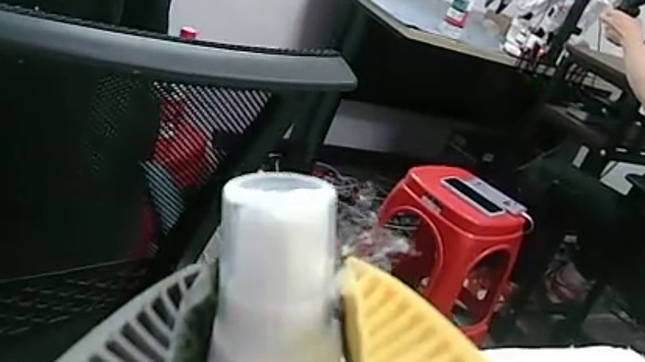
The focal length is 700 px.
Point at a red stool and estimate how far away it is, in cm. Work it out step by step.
Location: (455, 222)
Edge pixels: (385, 198), (508, 280)
Span in the image = √((508 - 385)² + (280 - 198)²) = 148 px
Real span ≈ 36.3 cm
Depth = focal length × real span / span in the image = 700 × 36.3 / 148 = 171.7 cm
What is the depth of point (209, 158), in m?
0.53
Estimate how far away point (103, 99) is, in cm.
43.8
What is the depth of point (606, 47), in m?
1.96
